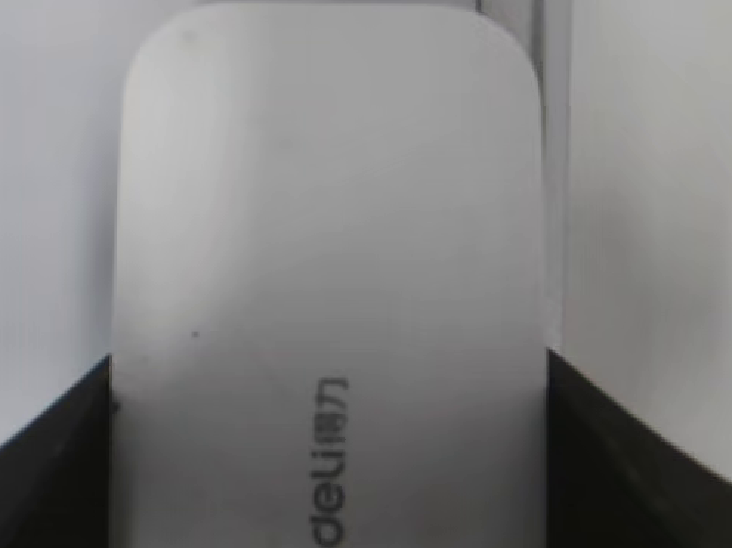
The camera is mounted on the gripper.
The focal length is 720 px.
Prompt: How far off is pixel (34, 107) from the eraser @ (331, 241) in m? Digits only.
Response: 0.079

Prompt: How far off is the eraser @ (331, 241) from whoever took this picture in m? Digits only.
Response: 0.105

Prompt: Which is farther from the spot the photo was taken from, pixel (252, 356) or pixel (34, 107)?
Response: pixel (34, 107)

Prompt: Where along the depth axis is pixel (694, 396), counting from the camera in m? Digits only.
Response: 0.160

